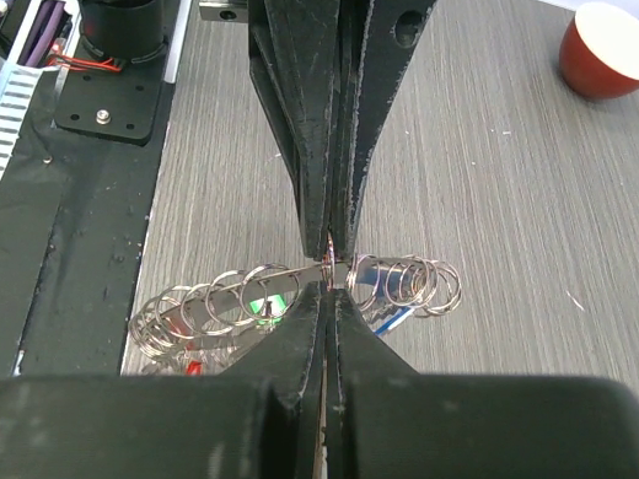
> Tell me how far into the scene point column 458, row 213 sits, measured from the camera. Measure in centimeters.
About 44 centimeters.
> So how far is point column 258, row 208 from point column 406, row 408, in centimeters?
About 36 centimeters.
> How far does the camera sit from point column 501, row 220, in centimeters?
About 45 centimeters.
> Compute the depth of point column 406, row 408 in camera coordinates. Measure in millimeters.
About 33 millimeters.
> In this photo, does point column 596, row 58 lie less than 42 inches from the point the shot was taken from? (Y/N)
Y.
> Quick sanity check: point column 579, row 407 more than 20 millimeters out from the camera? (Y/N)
Y.
